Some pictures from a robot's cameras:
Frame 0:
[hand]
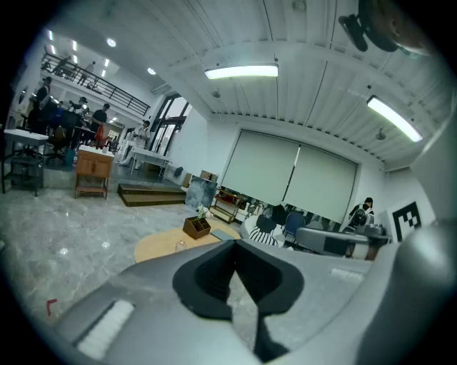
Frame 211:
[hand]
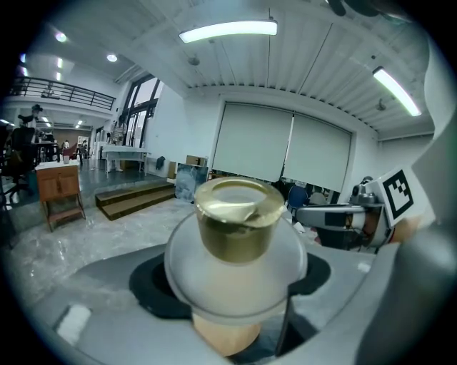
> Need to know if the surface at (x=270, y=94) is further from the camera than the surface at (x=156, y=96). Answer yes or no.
no
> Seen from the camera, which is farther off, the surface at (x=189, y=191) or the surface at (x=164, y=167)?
the surface at (x=164, y=167)
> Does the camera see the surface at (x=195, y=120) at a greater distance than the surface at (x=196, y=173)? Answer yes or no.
yes
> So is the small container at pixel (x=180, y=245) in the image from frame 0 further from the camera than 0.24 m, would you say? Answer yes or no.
yes
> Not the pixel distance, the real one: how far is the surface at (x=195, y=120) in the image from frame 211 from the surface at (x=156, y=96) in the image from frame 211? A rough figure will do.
2.4 m
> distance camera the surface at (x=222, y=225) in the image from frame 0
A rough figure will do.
1.2 m
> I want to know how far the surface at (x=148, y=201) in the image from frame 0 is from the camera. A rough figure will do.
1.7 m
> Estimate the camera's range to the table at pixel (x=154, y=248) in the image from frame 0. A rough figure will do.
0.5 m
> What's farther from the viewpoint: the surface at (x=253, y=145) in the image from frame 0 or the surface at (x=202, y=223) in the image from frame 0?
the surface at (x=253, y=145) in the image from frame 0
